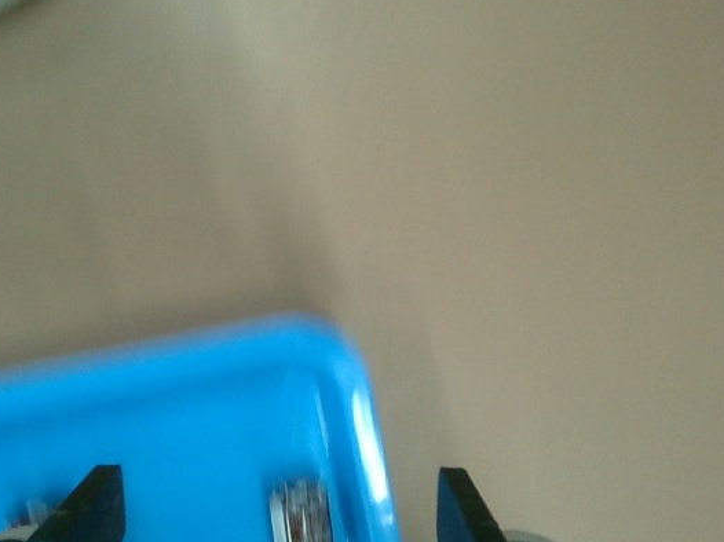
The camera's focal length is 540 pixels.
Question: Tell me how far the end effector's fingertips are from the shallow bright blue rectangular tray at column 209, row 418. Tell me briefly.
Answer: The shallow bright blue rectangular tray at column 209, row 418 is 0.116 m away.

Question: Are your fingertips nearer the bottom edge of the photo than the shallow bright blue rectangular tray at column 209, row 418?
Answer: Yes.

